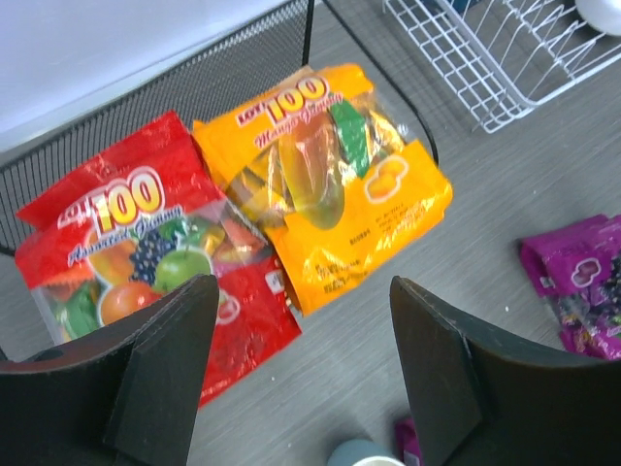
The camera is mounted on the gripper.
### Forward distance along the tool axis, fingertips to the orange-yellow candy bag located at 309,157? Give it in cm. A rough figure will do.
about 12cm

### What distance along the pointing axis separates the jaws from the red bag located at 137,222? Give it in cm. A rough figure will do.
about 8cm

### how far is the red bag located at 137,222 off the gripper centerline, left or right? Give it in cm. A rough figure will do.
left by 11cm

